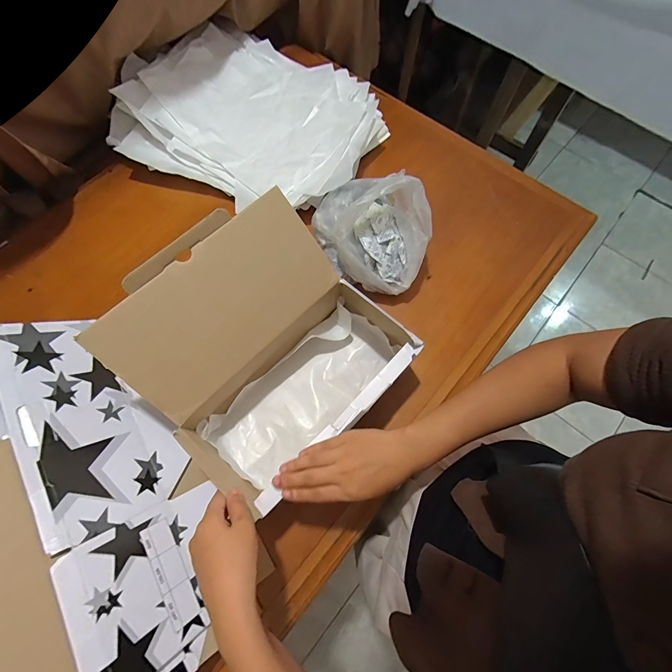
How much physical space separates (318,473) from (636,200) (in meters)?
1.885

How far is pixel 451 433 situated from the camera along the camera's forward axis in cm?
35.6

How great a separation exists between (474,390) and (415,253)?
243 mm

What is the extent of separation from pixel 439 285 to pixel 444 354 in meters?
0.119

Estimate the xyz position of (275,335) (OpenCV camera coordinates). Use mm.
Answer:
(-80, 0, 450)

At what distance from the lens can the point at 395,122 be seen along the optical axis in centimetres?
72.2

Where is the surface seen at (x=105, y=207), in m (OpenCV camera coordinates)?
(-0.425, -0.237, 0.626)

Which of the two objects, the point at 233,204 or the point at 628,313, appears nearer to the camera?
the point at 233,204

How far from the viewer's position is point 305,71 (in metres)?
0.696

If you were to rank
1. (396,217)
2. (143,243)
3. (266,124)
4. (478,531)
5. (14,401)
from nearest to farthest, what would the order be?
(478,531)
(14,401)
(396,217)
(143,243)
(266,124)

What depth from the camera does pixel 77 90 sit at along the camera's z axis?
23.25 inches

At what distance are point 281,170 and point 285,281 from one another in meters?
0.287

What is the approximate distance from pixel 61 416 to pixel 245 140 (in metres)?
0.545

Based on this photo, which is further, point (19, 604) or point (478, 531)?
point (19, 604)

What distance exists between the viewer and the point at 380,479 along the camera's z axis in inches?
13.94

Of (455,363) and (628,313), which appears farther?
(628,313)

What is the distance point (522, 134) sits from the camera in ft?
5.488

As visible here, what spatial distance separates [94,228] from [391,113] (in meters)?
0.626

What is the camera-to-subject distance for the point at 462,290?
0.581 meters

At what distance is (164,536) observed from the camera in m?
0.400

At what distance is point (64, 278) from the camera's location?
570 mm

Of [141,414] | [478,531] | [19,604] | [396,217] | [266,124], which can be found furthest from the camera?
[266,124]

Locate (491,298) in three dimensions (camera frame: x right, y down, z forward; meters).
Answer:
(0.263, -0.064, 0.575)
